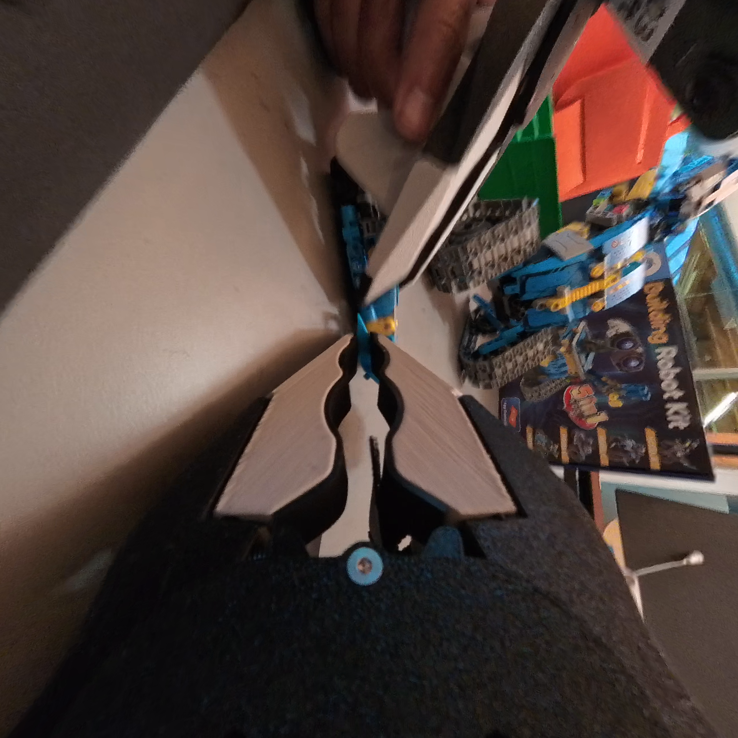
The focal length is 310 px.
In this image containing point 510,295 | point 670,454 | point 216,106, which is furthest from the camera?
point 670,454

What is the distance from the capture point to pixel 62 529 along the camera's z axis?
67 mm

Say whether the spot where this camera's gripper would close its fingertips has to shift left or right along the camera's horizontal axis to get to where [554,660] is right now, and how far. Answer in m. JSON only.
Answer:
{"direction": "right", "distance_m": 0.026}

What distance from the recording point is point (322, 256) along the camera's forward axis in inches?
5.80

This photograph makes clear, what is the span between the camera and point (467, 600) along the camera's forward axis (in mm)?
47

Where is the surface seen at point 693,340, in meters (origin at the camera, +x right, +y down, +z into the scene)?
(4.018, -0.354, 3.829)

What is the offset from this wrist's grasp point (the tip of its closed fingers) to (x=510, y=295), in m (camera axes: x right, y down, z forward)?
(0.125, -0.049, 0.120)

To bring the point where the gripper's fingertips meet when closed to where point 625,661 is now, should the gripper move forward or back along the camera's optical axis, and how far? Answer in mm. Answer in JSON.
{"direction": "back", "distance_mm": 108}

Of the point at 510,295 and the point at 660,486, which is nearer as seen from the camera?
the point at 510,295

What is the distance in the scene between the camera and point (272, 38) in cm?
12.9

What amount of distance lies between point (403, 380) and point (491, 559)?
0.057 m

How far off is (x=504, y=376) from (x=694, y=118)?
0.213 meters

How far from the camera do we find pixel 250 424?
0.278ft

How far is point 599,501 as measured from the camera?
3.979 ft

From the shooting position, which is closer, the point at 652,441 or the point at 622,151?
the point at 652,441

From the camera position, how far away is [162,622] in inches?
1.78

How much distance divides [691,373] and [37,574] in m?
0.546

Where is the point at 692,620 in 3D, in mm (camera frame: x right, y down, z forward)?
(328, 255, 314)

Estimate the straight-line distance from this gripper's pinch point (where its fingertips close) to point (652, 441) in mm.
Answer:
415

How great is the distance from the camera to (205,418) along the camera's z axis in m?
0.094

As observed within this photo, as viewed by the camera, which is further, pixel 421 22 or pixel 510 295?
pixel 510 295

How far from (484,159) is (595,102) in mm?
570

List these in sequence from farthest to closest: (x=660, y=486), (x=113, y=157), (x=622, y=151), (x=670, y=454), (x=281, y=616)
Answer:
1. (x=660, y=486)
2. (x=622, y=151)
3. (x=670, y=454)
4. (x=113, y=157)
5. (x=281, y=616)

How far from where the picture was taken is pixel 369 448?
170 mm

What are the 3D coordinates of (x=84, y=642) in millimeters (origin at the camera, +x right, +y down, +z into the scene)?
(-43, 41, 46)

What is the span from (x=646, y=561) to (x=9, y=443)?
51.7 centimetres
